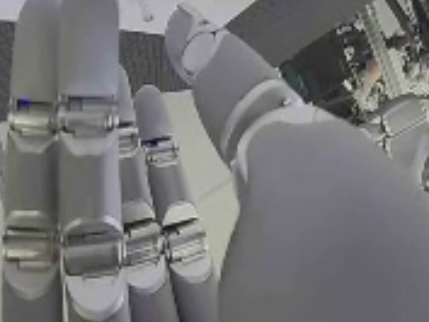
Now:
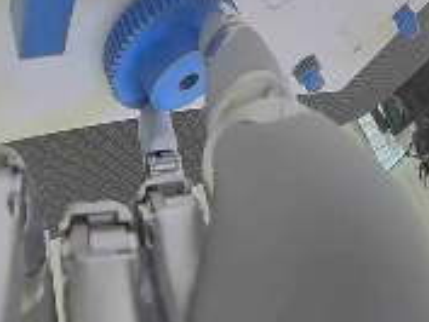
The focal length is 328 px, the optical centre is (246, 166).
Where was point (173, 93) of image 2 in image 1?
out of view
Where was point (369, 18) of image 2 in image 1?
out of view
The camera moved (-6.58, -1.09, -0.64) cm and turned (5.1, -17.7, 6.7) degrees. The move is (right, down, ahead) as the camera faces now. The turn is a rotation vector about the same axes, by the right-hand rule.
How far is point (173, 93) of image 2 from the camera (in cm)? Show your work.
Match in image 1: out of view, so can't triangulate
Depth: about 13.2 cm
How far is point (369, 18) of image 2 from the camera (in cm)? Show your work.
Match in image 1: out of view, so can't triangulate
Depth: about 26.0 cm
